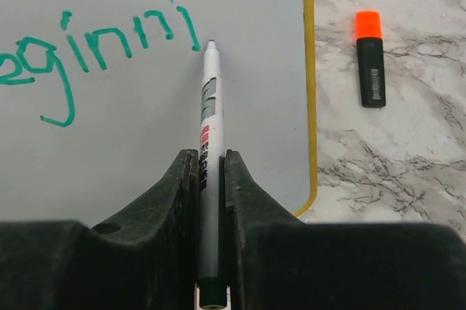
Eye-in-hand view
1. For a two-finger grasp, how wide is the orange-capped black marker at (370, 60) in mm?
27 millimeters
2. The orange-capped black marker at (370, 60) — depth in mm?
374 millimeters
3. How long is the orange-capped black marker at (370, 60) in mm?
108 millimeters
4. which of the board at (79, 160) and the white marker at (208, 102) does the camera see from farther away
the board
